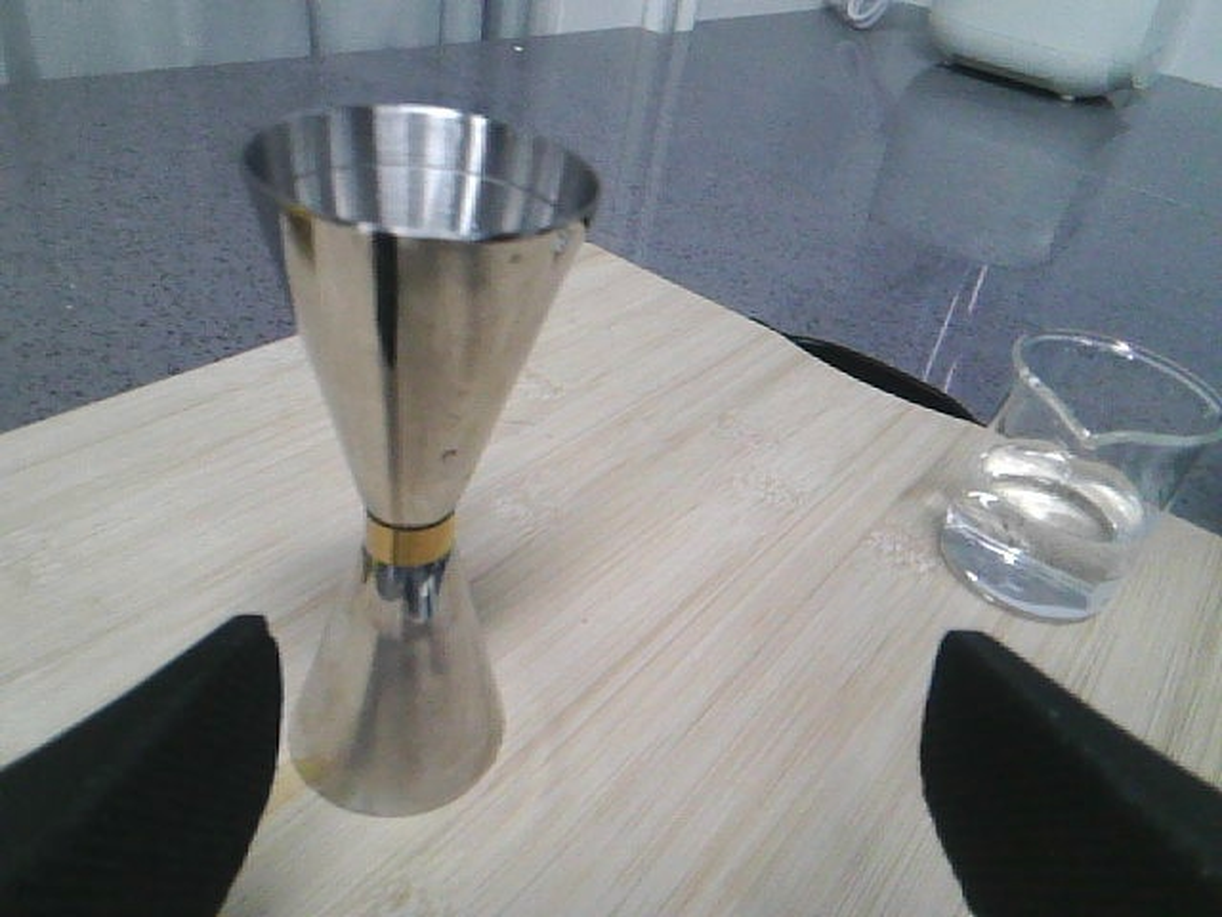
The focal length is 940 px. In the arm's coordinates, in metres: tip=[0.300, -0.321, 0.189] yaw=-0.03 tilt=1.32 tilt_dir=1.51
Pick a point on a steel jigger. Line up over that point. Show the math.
Steel jigger: at (426, 285)
Going straight down, the gripper lands: below the image
Offset right in the image ≈ -0.027 m
Offset up in the image ≈ 0.024 m
Image right, in the arm's axes = (cos(yaw), sin(yaw)) = (cos(-0.03), sin(-0.03)) = (1.000, -0.030)
Image up, in the arm's axes = (-sin(yaw), cos(yaw)) = (0.030, 1.000)
Move = offset right × image right + offset up × image up = -0.027 × (1.000, -0.030) + 0.024 × (0.030, 1.000) = (-0.026, 0.025) m
Target = tip + move = (0.300, -0.321) + (-0.026, 0.025) = (0.274, -0.296) m
Length of the move = √((-0.026)² + 0.025²) = 0.036 m
Lined up before the move (within 0.02 m)? 0.036 ≥ 0.02, so no
